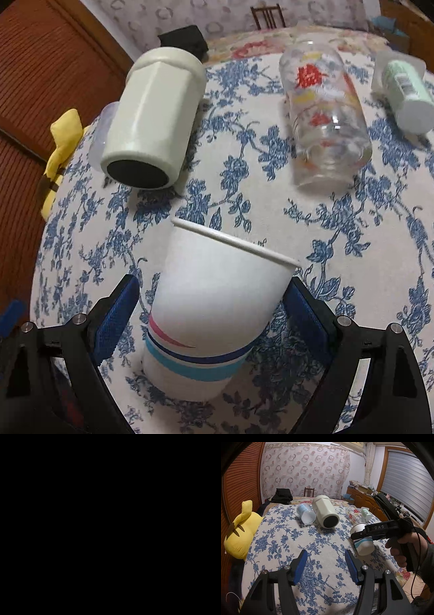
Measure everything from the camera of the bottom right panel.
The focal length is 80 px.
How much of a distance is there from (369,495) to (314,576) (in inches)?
75.88

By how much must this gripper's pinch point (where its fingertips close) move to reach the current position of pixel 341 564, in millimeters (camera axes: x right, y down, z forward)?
(38, 52, 61)

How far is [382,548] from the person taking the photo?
0.868 ft

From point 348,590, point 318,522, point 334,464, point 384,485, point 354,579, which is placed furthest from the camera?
point 334,464

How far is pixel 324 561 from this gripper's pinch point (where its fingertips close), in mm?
75

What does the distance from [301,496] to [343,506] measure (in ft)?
5.82

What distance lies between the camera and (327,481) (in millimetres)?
1869

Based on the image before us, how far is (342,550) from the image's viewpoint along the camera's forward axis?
0.759 ft

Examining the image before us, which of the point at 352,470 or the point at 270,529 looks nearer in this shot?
the point at 270,529

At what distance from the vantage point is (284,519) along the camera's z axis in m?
0.30

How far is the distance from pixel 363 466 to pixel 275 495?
98.75 inches

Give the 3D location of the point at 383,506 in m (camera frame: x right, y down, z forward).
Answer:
(0.142, -0.061, 0.162)

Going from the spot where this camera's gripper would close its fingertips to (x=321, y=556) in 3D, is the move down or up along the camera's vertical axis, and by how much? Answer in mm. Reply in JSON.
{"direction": "down", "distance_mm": 31}

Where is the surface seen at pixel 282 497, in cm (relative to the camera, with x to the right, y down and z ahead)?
(-63.4, -46.3, 96.8)

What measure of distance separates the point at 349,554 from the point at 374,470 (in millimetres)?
2482

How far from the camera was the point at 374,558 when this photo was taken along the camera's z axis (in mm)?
222

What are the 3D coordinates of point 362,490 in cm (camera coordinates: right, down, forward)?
(84.2, -95.7, 166.9)

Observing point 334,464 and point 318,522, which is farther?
point 334,464

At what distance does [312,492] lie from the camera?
1952 mm

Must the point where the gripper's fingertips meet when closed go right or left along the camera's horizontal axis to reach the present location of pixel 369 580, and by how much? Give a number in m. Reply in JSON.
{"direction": "right", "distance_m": 0.038}

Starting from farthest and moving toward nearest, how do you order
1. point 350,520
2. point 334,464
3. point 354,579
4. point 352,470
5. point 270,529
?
1. point 352,470
2. point 334,464
3. point 350,520
4. point 270,529
5. point 354,579

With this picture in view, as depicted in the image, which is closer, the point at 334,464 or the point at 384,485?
the point at 384,485

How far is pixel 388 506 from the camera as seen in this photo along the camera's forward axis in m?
0.15

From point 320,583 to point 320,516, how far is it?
20.0 centimetres

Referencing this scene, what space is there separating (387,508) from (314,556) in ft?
0.72

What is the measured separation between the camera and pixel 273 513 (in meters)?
0.32

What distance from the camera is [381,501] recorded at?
165 millimetres
